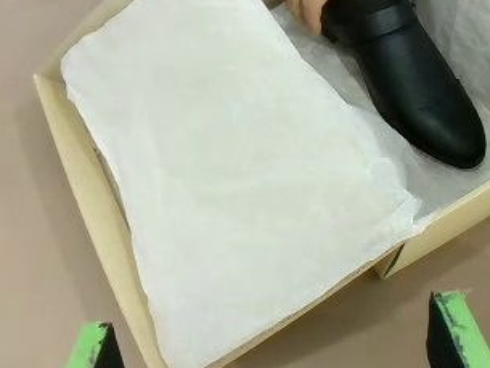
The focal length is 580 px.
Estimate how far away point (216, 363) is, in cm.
41.1
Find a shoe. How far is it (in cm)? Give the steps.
Position in the image: (416, 92)
Opposite edges: (372, 100), (440, 54)
Apparent span = √((440 - 372)² + (100 - 54)²) = 82 px
Real span ≈ 7.8 cm
Distance from the camera = focal length × real span / apparent span = 580 × 7.8 / 82 = 55.2 cm
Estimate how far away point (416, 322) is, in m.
0.459
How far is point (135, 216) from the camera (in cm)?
50.1
